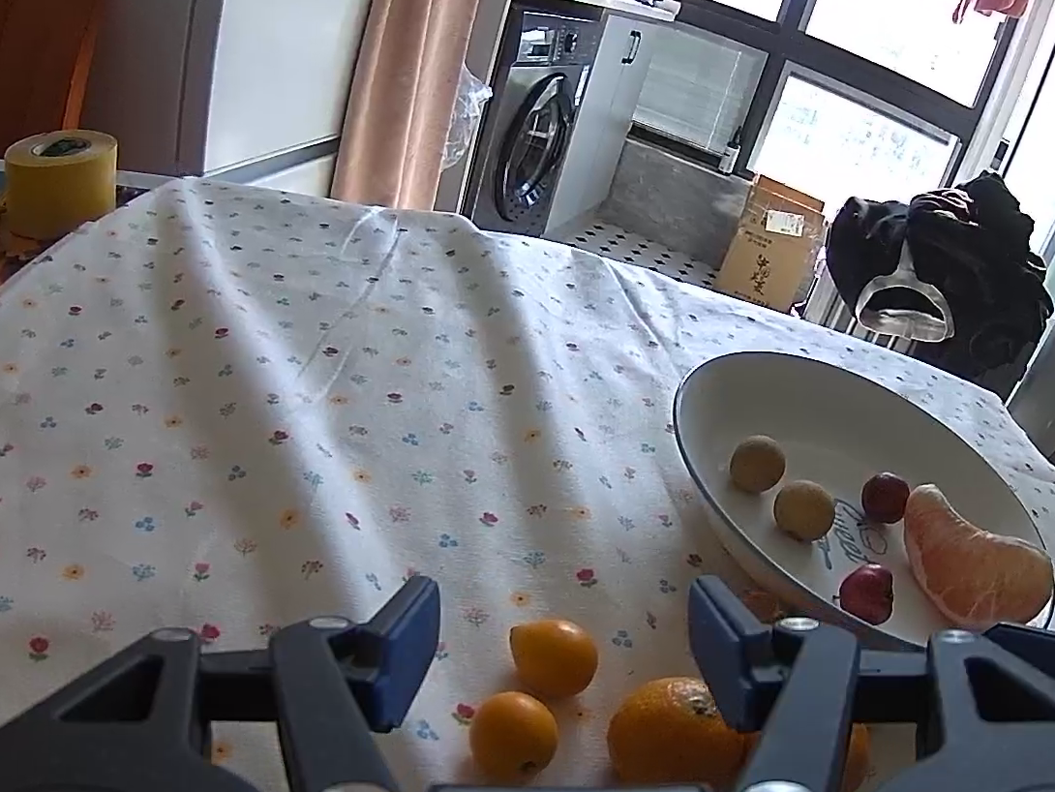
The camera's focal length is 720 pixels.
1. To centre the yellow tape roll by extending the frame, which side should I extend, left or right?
left
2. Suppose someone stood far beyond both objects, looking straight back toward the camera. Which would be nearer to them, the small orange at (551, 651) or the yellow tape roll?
the yellow tape roll
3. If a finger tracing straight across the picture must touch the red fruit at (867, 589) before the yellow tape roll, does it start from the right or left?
right
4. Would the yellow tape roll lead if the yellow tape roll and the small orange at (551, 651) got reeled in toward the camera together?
no
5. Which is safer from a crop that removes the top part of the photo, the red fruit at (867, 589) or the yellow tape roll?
the red fruit
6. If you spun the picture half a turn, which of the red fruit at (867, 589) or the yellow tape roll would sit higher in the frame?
the red fruit
